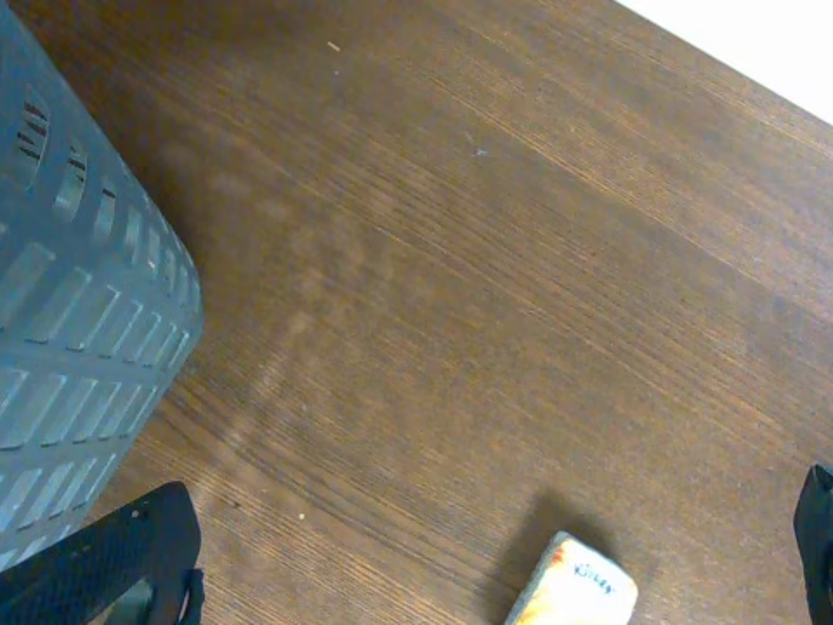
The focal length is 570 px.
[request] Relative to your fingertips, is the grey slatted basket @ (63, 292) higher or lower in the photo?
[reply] higher
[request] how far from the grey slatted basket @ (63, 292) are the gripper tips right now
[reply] 164 millimetres
